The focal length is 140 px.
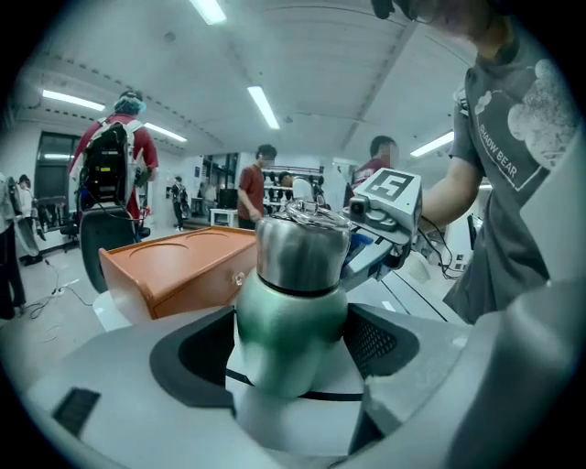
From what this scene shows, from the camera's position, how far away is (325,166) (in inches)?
151.91

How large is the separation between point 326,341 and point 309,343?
0.036ft

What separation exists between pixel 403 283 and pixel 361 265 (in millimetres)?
279

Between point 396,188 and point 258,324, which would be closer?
point 258,324

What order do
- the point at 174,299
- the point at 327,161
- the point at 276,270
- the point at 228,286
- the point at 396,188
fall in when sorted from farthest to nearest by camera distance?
the point at 327,161 > the point at 228,286 > the point at 396,188 > the point at 174,299 > the point at 276,270

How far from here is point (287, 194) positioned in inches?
139.83

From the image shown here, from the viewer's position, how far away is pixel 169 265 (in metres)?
0.126

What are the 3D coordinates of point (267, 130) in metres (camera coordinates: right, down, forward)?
(-0.624, -2.726, 3.032)

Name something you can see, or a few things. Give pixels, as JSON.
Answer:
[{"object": "backpack", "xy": [113, 156]}]

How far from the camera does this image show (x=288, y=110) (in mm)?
2209

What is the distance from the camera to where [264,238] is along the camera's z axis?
61mm

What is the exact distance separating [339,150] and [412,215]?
454.9cm

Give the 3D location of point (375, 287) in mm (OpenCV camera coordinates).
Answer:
(189, 115, 275)

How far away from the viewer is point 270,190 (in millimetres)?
3549

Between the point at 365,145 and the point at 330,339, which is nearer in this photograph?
the point at 330,339

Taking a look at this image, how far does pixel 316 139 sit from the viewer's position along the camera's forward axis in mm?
3279

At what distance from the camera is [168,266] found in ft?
0.406

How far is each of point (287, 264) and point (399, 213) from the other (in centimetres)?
15.2
